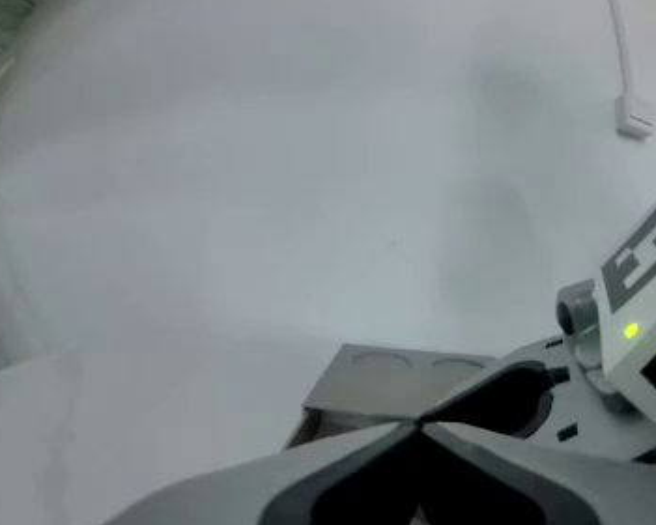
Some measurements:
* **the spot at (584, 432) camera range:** 5.9 cm
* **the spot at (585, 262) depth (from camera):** 42.1 cm
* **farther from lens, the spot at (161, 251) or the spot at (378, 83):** the spot at (161, 251)
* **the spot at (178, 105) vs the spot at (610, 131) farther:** the spot at (178, 105)
